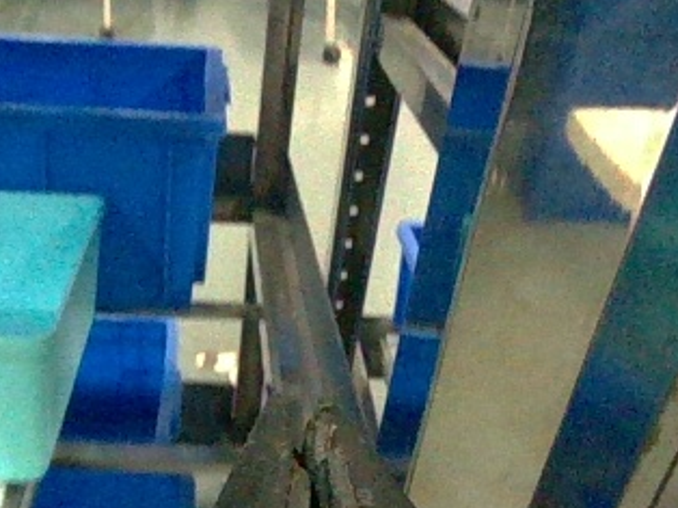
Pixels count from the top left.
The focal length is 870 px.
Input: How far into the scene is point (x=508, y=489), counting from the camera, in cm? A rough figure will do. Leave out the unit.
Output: 25
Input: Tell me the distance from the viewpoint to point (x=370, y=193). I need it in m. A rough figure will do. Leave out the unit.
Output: 1.03
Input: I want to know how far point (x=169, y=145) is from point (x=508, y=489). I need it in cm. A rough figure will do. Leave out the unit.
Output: 51
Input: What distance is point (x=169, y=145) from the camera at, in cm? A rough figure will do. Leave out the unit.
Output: 69
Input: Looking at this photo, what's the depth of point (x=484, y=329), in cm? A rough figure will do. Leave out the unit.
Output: 22
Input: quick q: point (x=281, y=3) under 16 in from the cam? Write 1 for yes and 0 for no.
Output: 0
